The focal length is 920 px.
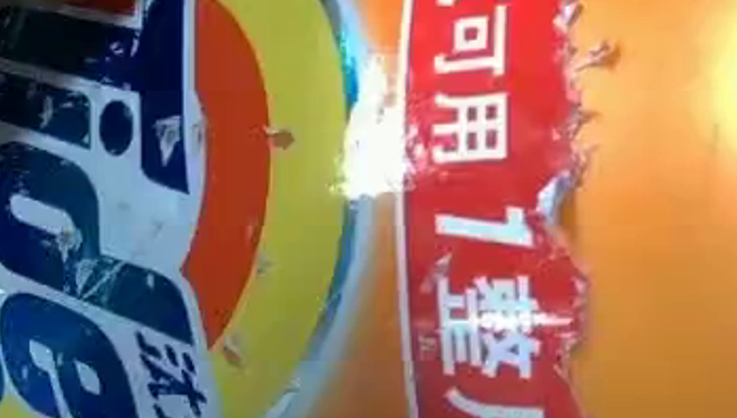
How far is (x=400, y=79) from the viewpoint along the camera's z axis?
8.0cm

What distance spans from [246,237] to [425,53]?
0.024 meters

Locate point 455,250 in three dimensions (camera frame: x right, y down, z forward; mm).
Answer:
(7, 3, 78)

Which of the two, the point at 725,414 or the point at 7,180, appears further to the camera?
the point at 7,180

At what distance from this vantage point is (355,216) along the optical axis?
0.081 m

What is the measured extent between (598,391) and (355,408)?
0.87 inches

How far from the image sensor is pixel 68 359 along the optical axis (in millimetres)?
98

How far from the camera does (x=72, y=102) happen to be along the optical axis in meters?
0.095

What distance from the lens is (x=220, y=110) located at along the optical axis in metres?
0.088

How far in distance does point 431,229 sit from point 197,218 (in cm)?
2.4

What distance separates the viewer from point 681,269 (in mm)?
72

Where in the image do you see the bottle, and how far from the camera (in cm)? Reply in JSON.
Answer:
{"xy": [605, 224], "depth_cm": 7.4}

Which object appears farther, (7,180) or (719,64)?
(7,180)

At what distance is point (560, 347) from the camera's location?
76 millimetres

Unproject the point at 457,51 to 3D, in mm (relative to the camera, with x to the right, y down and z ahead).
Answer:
(7, -14, 78)

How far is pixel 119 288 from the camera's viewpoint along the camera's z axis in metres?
0.094

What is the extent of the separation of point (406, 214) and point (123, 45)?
0.036 m
